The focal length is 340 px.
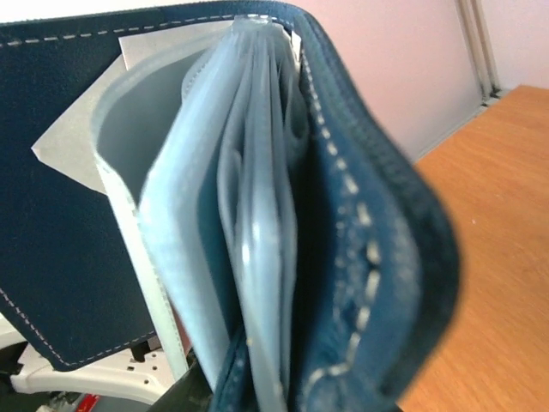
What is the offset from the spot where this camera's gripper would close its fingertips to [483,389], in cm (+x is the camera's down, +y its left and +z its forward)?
(18.0, -24.2, 28.8)

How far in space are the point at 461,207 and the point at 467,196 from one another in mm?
24

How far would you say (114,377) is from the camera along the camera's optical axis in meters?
0.422

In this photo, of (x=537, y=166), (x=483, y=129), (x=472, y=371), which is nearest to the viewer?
(x=472, y=371)

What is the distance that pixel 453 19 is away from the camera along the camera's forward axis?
65.8 cm

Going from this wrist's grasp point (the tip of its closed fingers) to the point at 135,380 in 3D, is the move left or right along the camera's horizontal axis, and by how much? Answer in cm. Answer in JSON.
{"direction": "left", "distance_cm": 17.4}

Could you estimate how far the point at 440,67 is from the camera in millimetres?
698

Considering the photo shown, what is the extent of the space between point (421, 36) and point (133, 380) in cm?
76.3

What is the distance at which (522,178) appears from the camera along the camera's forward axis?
21.13 inches

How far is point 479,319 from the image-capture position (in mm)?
433

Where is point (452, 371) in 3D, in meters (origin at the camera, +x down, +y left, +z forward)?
(0.207, -0.223, 0.412)

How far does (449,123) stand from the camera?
30.10 inches

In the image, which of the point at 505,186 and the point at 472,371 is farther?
the point at 505,186

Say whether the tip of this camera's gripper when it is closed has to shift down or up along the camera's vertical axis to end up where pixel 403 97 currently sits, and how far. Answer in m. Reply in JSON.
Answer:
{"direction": "up", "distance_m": 0.257}

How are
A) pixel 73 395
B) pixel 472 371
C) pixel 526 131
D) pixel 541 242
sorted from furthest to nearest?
pixel 73 395 → pixel 526 131 → pixel 541 242 → pixel 472 371

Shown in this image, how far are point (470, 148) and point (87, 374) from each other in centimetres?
72.6

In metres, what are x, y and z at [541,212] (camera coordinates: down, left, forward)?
(0.013, -0.390, 0.483)

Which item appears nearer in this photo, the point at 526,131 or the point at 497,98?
the point at 526,131

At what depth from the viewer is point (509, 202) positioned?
20.53 inches

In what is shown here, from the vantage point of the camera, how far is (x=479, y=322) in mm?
431

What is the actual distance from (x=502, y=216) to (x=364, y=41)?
38.9 cm

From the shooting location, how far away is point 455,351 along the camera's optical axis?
425mm

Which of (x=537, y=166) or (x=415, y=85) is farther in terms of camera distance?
(x=415, y=85)

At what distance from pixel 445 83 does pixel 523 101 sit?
0.486ft

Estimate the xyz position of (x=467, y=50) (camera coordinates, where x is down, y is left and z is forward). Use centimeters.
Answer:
(-32.0, -40.9, 69.6)

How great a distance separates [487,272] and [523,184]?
0.169 meters

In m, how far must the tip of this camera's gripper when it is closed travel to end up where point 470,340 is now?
0.437
